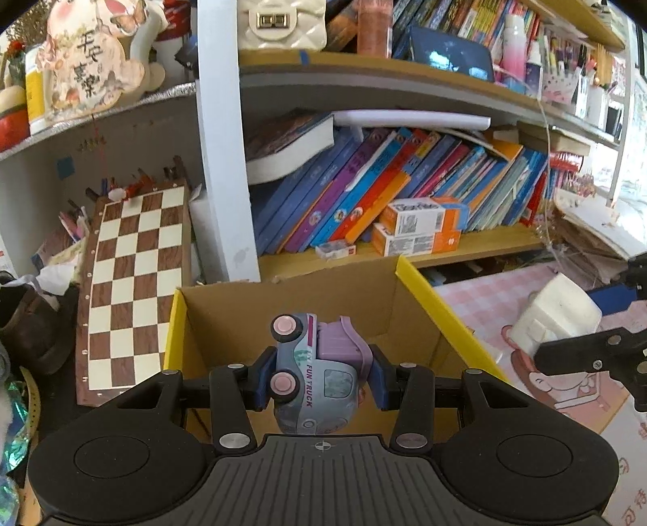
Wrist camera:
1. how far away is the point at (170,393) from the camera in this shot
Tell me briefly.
Close to 7.7 cm.
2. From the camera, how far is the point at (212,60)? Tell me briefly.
Maybe 21.7 cm.
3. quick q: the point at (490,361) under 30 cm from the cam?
Yep
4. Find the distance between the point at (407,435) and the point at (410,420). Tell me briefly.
About 0.6 cm apart.
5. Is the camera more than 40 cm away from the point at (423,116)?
Nope
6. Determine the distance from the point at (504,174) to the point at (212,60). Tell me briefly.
About 54.4 cm, straight-line.
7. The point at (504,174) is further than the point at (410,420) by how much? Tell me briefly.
The point at (504,174) is 42.9 cm farther back.
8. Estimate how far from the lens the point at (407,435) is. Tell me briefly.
Close to 6.2 cm.
